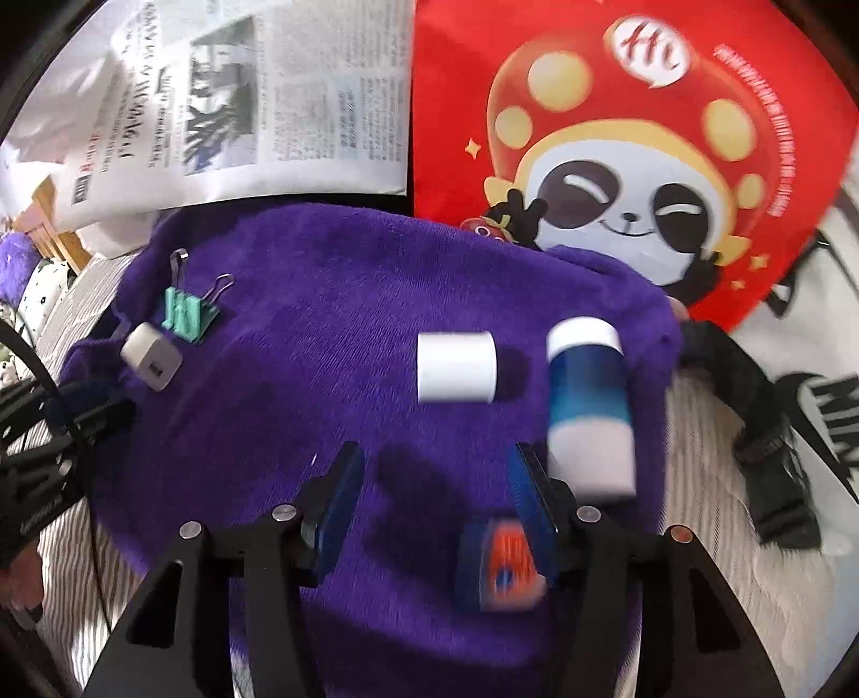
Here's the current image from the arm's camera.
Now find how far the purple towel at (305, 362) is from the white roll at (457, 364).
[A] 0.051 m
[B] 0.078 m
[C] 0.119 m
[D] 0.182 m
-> B
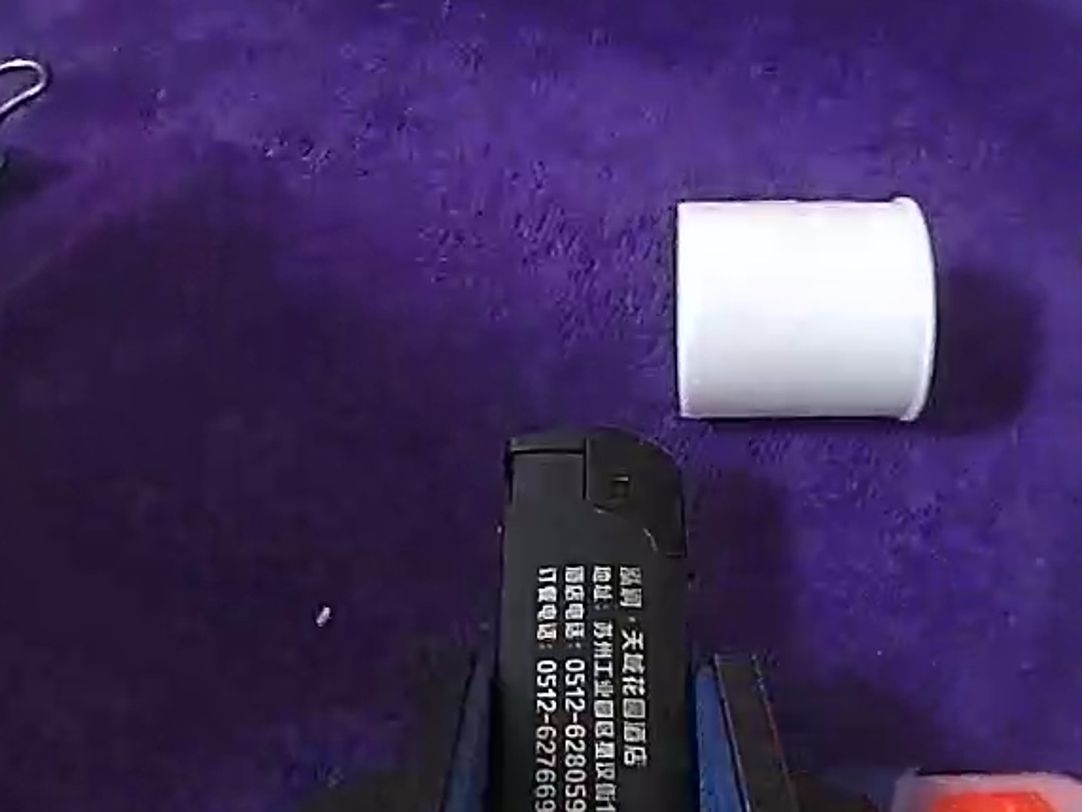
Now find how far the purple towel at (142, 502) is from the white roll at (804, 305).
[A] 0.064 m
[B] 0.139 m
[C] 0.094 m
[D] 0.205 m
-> C
